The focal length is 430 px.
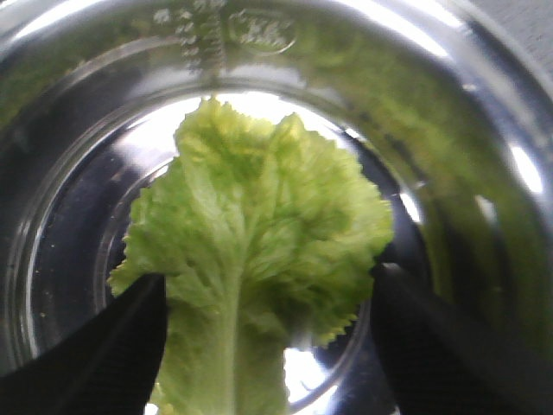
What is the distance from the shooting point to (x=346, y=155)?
0.209 m

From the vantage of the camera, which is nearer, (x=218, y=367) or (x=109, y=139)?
(x=218, y=367)

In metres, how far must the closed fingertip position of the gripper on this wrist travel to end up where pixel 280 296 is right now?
0.069

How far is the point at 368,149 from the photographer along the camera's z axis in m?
0.215

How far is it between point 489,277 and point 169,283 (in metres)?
0.129

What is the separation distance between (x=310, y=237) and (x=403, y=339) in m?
0.102

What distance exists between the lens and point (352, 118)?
212 mm

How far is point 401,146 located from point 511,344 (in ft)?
0.433

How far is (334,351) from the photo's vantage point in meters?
0.169

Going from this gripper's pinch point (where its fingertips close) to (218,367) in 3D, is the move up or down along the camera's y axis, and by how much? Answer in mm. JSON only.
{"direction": "down", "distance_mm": 42}

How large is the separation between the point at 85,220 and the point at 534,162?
19.5 centimetres

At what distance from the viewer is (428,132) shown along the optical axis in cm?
18.4

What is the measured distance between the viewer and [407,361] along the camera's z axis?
0.095 m

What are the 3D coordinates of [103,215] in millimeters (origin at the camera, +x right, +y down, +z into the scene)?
(-82, 13, 216)

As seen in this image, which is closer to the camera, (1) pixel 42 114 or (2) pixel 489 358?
(2) pixel 489 358

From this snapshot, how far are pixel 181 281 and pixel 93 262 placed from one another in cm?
5.0

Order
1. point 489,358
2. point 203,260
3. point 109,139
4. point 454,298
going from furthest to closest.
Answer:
point 109,139 > point 203,260 > point 454,298 > point 489,358

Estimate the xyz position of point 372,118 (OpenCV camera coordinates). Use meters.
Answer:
(0.051, -0.034, 0.204)

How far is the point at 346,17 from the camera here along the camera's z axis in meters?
0.169

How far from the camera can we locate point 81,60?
17.3cm

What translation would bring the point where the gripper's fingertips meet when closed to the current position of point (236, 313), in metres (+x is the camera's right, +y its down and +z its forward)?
(-0.012, 0.018, 0.047)

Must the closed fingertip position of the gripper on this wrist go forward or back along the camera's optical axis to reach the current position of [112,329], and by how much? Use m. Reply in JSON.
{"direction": "back", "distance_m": 0.036}

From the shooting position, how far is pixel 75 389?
0.214ft

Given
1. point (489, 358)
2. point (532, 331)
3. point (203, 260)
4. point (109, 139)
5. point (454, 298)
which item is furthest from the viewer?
point (109, 139)

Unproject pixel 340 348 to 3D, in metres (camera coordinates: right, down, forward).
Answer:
(0.029, 0.062, 0.169)

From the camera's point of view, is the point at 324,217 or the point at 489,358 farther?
the point at 324,217

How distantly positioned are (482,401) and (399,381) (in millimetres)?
39
